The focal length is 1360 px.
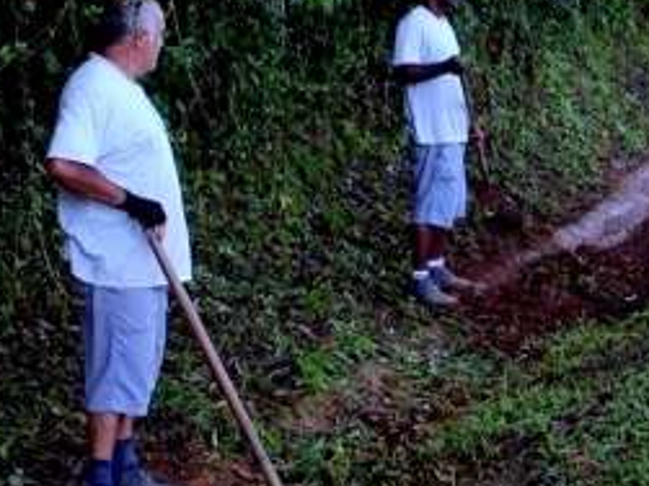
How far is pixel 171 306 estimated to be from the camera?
22.5ft

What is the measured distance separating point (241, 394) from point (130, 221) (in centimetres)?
156

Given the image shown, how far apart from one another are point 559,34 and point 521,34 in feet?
4.14

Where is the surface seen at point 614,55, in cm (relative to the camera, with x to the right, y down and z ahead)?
(328, -213, 1520)

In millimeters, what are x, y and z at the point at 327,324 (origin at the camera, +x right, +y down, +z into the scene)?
(19, 424, 7230)

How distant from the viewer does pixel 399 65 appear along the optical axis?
775 cm

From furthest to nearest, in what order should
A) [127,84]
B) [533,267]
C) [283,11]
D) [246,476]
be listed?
[533,267], [283,11], [246,476], [127,84]

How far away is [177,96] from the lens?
7.07m

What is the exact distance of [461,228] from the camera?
9.38m

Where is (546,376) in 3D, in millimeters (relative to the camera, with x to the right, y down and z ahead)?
(1127, 680, 6891)

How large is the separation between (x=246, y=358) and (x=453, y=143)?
2014 mm

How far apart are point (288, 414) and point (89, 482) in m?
1.39

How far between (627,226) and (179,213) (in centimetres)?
649

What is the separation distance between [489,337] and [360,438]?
5.69 feet

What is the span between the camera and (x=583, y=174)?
38.2 ft

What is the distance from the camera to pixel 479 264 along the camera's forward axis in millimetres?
8873

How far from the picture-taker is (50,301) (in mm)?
6390

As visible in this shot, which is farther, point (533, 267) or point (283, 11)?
point (533, 267)

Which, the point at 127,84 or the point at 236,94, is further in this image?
the point at 236,94

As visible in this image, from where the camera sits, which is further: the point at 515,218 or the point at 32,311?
the point at 515,218

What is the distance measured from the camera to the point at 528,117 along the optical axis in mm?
11748

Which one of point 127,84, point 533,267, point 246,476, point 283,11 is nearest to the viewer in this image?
point 127,84

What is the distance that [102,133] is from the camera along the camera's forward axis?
4753mm
